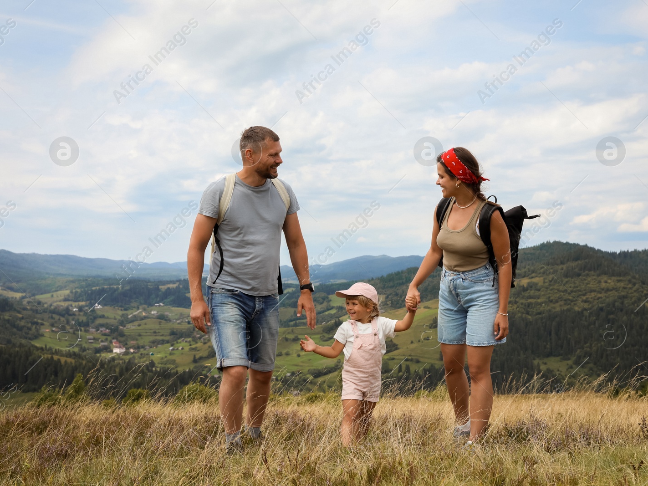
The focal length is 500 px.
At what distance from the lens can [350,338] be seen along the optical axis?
13.0ft

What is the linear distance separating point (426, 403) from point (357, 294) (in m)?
3.46

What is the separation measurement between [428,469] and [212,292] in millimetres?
2043

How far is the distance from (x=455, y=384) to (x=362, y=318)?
37.9 inches

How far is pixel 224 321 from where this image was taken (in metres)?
3.85

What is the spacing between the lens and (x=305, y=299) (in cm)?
426

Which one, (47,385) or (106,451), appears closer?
(106,451)

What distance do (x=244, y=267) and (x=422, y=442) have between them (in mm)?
1947

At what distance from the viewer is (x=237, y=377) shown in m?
3.74

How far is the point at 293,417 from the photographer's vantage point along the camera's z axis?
16.2 feet

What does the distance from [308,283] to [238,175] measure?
44.2 inches

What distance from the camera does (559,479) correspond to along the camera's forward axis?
2.78 m

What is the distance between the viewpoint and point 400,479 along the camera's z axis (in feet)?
8.98

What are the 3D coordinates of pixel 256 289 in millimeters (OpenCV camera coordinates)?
(-540, 369, 3997)

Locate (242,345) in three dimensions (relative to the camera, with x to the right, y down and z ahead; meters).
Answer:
(-0.64, 0.80, 3.89)

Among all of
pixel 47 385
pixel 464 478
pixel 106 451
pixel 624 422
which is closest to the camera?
pixel 464 478

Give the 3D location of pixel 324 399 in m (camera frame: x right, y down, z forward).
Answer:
(0.02, 2.43, 7.71)

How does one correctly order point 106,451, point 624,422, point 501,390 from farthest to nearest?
point 501,390 > point 624,422 > point 106,451

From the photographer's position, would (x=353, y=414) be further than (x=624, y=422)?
No

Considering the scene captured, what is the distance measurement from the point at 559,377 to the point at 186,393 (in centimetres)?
7535

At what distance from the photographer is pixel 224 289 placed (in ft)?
12.8

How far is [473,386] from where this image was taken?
12.8ft

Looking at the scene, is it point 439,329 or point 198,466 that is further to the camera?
point 439,329
